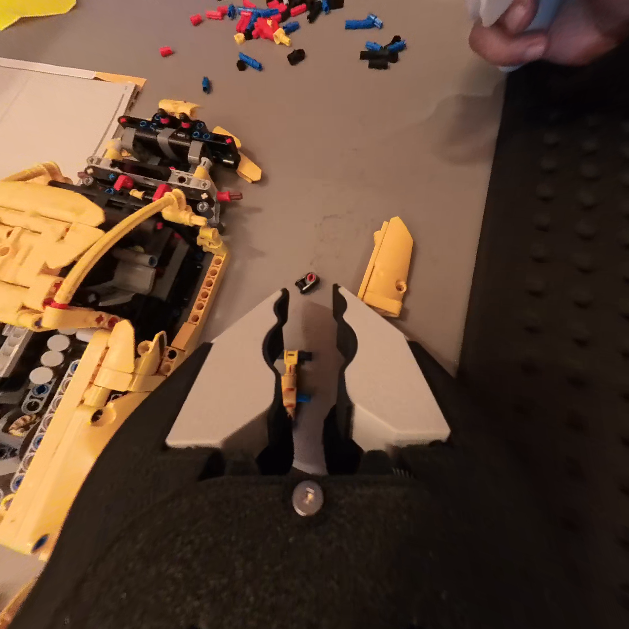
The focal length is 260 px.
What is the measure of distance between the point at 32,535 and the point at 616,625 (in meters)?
0.236

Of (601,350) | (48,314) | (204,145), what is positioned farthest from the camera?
(204,145)

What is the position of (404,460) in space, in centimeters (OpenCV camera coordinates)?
(2.1, 3.4, 6.2)

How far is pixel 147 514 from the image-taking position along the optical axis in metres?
0.048

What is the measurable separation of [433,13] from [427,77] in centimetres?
7.9

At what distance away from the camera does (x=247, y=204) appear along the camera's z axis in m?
0.193

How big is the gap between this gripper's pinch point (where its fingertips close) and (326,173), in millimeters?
101

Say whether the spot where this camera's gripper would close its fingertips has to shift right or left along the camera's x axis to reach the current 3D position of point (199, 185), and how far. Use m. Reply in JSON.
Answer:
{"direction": "left", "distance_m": 0.072}

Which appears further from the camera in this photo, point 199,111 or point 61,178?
point 199,111

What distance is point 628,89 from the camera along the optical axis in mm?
179

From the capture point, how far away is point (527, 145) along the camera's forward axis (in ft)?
0.582

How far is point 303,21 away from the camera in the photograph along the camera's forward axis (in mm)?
241

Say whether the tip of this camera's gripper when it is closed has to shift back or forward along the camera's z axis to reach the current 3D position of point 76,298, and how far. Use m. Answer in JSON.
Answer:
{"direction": "back", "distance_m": 0.030}

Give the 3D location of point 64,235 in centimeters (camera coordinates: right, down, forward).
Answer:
(-10.8, -3.4, 11.4)

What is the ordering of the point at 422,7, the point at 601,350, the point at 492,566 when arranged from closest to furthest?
the point at 492,566
the point at 601,350
the point at 422,7

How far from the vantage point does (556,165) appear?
16.9cm

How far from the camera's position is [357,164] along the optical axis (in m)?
0.198

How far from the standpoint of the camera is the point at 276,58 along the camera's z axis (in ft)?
0.755

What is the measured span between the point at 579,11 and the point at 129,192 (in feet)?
0.951

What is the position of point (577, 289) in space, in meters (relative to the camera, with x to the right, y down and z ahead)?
(0.146, -0.014, 0.147)

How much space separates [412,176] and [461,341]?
0.124m

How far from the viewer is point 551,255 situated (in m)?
0.153

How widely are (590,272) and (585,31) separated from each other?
147mm

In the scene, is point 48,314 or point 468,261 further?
point 468,261

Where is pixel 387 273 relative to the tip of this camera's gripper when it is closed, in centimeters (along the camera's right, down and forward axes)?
(4.4, -1.0, 0.7)

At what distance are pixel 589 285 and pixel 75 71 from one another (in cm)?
42.5

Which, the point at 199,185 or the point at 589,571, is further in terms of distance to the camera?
the point at 199,185
